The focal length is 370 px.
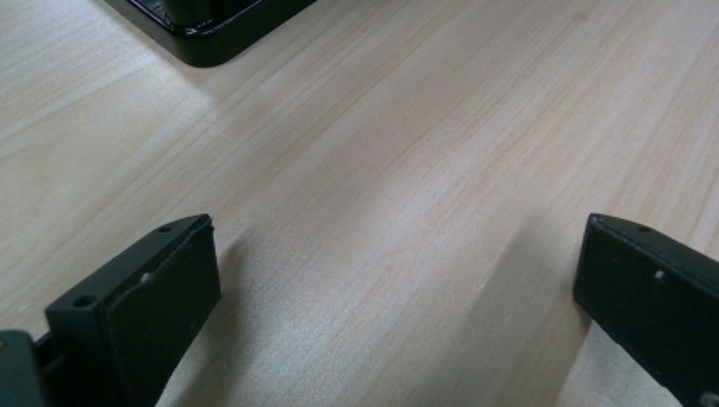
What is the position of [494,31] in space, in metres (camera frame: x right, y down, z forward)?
(0.053, -0.068, 0.144)

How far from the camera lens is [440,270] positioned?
103 millimetres

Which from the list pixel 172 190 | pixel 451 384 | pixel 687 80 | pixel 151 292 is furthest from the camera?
pixel 687 80

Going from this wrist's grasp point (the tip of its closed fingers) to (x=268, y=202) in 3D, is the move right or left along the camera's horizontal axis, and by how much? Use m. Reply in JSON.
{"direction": "left", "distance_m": 0.037}

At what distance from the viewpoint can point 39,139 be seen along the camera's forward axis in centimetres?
11.9

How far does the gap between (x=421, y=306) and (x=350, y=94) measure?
0.075 metres

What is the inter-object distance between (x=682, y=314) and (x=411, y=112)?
0.293 ft

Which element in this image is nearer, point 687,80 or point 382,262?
point 382,262

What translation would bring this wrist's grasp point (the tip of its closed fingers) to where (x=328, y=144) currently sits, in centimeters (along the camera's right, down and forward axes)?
(-2.0, -2.7, 0.6)

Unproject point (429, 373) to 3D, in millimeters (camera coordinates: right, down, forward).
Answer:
(17, 42, 91)

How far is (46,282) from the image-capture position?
99mm

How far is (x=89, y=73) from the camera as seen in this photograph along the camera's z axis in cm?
13.1

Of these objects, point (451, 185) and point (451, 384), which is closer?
point (451, 384)

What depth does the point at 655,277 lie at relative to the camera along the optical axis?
6.6 centimetres

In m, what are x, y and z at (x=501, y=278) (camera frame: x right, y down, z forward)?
(0.039, 0.021, 0.102)

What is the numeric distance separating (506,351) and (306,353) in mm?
51

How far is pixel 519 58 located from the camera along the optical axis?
13.8 centimetres

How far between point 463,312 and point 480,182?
0.041 metres

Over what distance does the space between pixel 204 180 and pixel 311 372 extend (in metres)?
0.065

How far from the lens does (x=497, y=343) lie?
0.310 ft

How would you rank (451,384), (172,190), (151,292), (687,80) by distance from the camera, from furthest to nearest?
(687,80) > (172,190) > (451,384) > (151,292)

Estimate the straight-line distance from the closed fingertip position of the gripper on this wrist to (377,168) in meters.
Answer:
0.019

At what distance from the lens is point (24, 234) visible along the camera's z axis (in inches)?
4.13

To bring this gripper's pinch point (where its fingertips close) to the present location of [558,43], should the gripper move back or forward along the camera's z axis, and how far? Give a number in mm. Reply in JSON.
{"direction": "forward", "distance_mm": 28}

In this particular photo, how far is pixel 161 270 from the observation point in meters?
0.066

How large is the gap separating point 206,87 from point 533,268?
12.2cm

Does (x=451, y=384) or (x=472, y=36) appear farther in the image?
(x=472, y=36)
